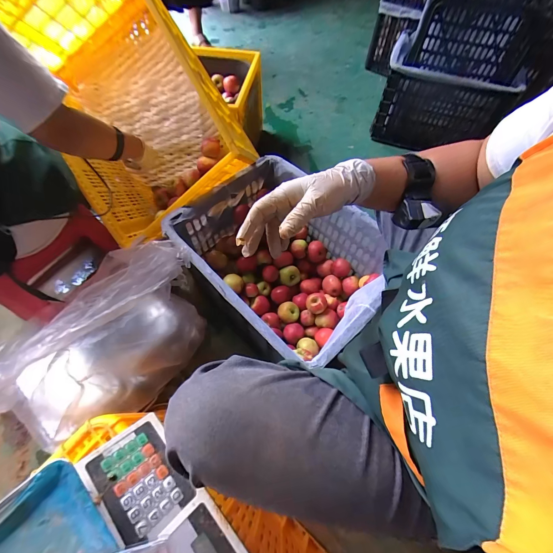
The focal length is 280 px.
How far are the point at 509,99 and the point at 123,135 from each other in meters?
1.373

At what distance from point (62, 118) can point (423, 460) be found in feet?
2.418

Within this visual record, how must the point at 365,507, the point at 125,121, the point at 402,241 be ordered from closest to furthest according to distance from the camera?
the point at 365,507 < the point at 402,241 < the point at 125,121

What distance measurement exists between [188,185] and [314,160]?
0.657m

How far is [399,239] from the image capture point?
0.529m

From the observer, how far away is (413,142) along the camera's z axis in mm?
1300

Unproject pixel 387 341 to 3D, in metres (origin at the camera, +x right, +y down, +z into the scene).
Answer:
(0.104, 0.061, 0.260)

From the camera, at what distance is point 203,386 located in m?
0.291

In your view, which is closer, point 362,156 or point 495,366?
point 495,366

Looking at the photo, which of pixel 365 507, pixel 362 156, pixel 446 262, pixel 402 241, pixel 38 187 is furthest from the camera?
pixel 362 156

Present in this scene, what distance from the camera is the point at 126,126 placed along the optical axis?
2.908 feet

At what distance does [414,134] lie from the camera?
4.192 feet

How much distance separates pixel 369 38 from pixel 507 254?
250.3 cm

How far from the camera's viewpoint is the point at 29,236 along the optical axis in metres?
0.600

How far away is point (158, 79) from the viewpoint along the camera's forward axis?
0.895m

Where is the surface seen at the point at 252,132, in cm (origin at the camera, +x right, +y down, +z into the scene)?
(-10.6, -62.9, 120.9)

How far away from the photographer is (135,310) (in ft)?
1.834

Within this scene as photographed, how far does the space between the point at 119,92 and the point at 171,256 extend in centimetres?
71.7

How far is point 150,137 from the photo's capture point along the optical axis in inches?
36.69

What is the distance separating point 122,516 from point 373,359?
14.03 inches

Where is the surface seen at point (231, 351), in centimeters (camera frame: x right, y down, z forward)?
(-12.6, 21.0, 78.0)

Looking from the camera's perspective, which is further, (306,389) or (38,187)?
(38,187)

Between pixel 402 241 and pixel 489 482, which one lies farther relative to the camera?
pixel 402 241
